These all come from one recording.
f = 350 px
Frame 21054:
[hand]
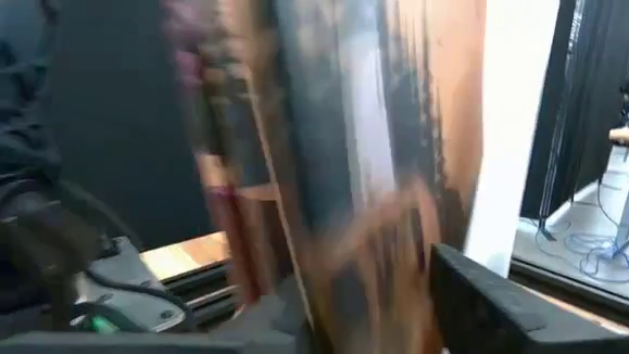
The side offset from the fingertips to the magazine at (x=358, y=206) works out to 0.008 m left.
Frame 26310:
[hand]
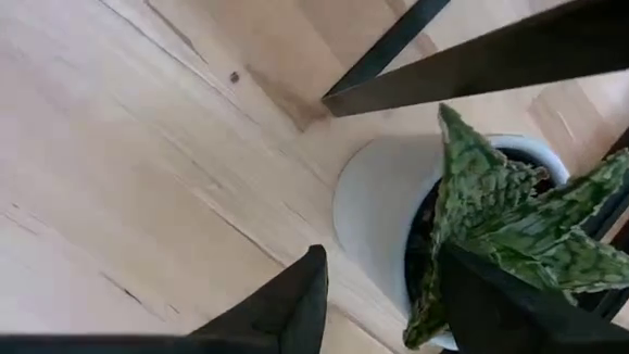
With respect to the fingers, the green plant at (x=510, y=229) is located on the right.
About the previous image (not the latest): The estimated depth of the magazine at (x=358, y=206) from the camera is 0.075 m.
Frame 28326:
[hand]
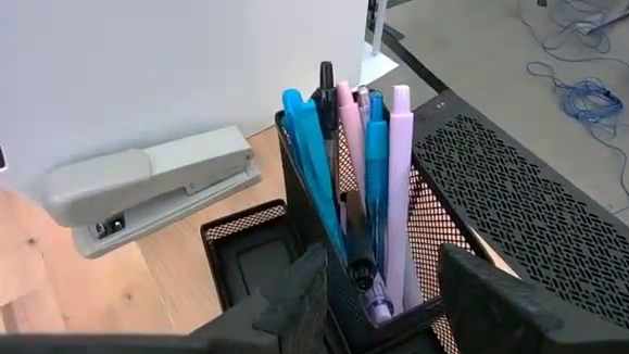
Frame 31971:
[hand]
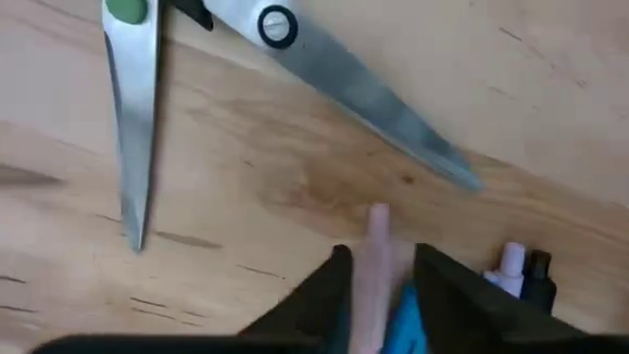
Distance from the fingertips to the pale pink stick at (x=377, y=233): 0.015 m.
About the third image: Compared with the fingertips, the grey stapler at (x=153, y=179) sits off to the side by 0.129 m left.
